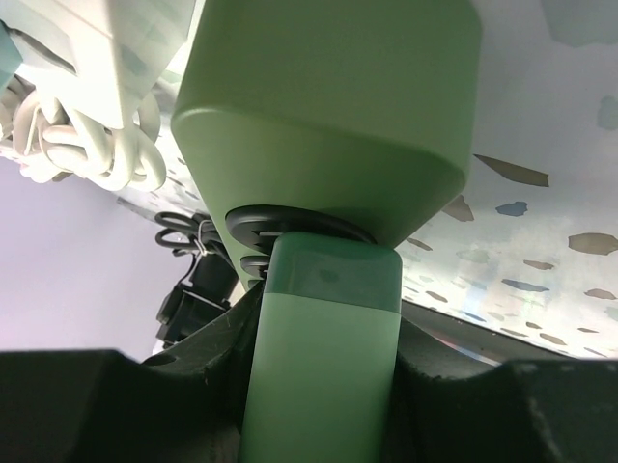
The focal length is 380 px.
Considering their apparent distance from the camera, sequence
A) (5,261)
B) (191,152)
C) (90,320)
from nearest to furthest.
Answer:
(191,152), (5,261), (90,320)

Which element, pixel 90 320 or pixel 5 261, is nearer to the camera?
pixel 5 261

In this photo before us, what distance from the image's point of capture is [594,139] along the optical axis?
0.072 metres

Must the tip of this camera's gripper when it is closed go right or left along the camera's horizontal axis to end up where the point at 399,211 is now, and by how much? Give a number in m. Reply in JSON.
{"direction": "right", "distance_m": 0.017}

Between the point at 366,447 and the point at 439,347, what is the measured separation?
0.102ft

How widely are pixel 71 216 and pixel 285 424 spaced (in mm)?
701

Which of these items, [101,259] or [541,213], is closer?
[541,213]

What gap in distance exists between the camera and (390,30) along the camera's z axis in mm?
55

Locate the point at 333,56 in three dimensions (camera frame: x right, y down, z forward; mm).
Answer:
(2, -26, 54)

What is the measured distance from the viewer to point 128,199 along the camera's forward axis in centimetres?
62.7

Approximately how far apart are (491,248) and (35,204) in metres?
0.687

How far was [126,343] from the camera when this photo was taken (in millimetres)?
81

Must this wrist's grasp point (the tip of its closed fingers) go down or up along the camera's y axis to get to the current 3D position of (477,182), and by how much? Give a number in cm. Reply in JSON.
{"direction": "up", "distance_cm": 3.3}

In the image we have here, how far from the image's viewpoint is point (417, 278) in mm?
235

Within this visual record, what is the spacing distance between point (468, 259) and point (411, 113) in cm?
12.5

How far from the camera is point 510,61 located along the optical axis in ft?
0.210

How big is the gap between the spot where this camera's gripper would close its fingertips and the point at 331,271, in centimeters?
7.0

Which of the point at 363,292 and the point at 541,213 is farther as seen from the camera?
the point at 541,213

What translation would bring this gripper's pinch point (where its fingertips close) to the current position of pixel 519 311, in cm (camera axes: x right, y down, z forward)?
(11.0, 2.2, 5.2)

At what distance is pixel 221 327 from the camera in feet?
0.340

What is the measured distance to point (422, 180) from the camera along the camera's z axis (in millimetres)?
61

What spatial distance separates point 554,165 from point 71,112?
13.1 centimetres

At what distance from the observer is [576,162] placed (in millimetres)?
79

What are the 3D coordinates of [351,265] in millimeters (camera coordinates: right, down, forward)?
(7, 6, 81)

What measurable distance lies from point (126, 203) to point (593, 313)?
71.3cm

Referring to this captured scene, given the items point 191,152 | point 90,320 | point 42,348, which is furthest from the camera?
point 90,320

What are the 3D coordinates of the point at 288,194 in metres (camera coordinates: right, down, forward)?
(-0.006, -0.008, 0.074)
